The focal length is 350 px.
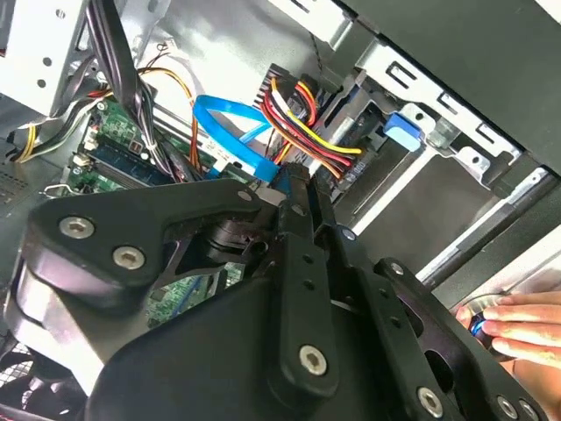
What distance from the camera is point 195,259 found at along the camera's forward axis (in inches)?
4.12

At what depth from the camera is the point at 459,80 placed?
5.05 inches

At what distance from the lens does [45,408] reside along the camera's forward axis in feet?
1.00

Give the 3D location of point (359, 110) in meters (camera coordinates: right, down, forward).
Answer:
(0.038, -0.046, 0.163)

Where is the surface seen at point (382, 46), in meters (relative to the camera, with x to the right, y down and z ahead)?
(0.038, -0.060, 0.127)

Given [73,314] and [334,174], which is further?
[334,174]

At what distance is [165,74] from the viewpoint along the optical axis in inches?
10.75

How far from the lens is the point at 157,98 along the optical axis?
0.30 m

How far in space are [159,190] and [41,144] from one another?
0.28 metres

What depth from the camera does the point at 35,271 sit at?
65 millimetres

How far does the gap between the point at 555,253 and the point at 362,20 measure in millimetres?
395

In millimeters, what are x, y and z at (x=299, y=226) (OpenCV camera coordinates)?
(7, 6, 112)

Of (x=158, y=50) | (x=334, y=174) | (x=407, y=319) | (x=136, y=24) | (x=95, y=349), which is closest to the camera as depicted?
(x=95, y=349)

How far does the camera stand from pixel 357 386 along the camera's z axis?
6.9cm

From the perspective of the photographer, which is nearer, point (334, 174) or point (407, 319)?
point (407, 319)

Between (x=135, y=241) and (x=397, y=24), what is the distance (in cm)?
11.1

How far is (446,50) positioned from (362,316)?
0.325 feet

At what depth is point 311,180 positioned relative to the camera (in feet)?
0.52

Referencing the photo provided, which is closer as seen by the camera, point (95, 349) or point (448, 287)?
point (95, 349)

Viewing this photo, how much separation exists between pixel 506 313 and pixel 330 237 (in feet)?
1.17

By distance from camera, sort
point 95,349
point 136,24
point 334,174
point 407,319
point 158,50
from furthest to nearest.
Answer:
point 158,50 > point 136,24 > point 334,174 > point 407,319 > point 95,349

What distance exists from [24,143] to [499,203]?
37.8cm

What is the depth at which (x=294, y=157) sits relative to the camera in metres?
0.22
